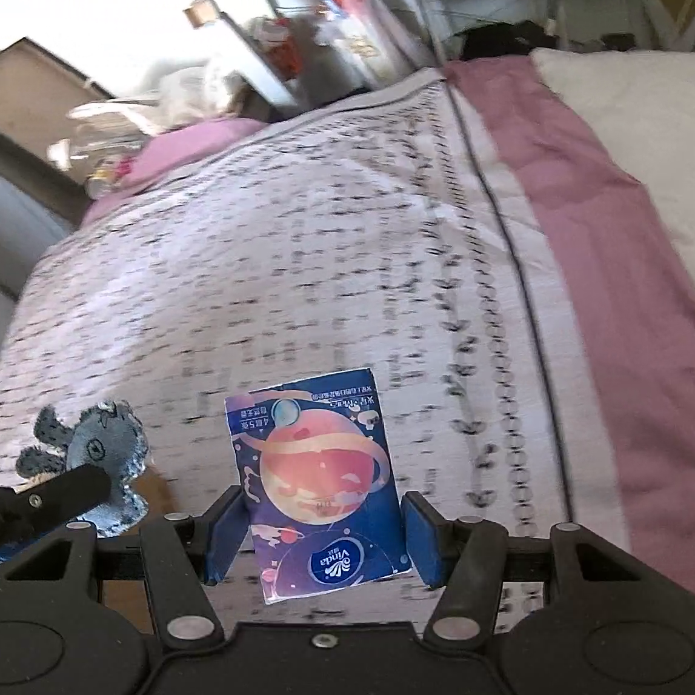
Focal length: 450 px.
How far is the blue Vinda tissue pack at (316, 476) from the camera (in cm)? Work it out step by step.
Actual span ≈ 6.4 cm
Endpoints: (297, 381), (340, 588)
Apparent span = √((340 - 297)² + (588 - 381)²) = 211 px
Distance from the camera = focal length · actual span / apparent span = 450 · 6.4 / 211 = 13.6 cm
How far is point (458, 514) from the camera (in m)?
0.259
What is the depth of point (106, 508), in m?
0.164
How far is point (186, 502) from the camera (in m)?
0.333
